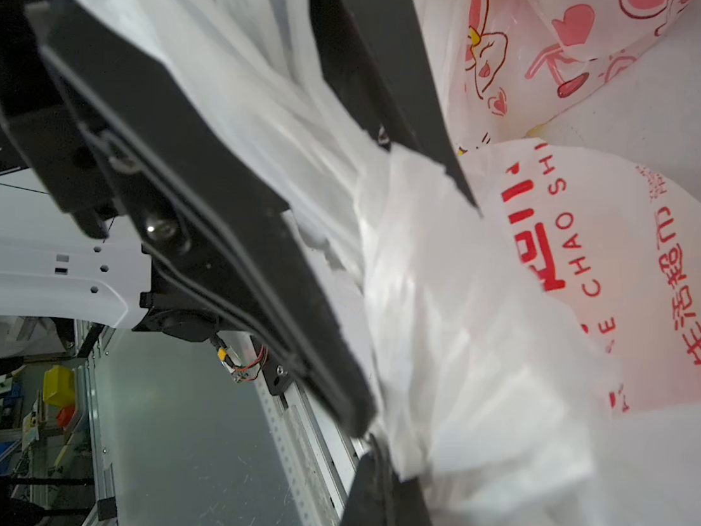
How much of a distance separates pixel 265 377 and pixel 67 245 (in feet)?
0.76

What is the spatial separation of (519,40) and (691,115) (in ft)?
0.37

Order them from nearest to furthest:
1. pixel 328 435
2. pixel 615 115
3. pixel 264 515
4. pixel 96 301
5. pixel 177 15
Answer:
pixel 177 15
pixel 615 115
pixel 96 301
pixel 328 435
pixel 264 515

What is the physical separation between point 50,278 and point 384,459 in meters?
0.35

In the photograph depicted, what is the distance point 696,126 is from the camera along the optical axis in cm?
23.6

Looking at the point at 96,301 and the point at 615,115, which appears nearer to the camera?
the point at 615,115

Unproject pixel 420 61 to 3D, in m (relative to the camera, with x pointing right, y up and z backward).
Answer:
(0.014, 0.038, -0.082)

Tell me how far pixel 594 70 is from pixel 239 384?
0.48 metres

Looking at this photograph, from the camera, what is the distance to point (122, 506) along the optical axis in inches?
28.25

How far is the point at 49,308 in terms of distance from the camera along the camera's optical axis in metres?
0.36

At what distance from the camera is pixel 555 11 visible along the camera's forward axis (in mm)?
227

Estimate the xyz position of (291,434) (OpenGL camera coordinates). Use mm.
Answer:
(-59, -164, -460)

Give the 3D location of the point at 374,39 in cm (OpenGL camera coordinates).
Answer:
(0.5, 4.1, -8.0)

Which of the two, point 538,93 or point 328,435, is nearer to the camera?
point 538,93

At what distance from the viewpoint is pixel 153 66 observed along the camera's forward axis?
6.4 centimetres

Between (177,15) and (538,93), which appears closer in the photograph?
(177,15)

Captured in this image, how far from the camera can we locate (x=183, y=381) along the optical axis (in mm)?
646

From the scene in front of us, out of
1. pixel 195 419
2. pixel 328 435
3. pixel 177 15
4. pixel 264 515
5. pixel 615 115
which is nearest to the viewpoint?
pixel 177 15

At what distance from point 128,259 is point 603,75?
15.50 inches

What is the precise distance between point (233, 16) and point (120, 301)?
367 mm

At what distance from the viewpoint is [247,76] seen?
0.06m

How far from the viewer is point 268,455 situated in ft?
1.58

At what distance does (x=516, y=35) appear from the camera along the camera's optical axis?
27.1cm
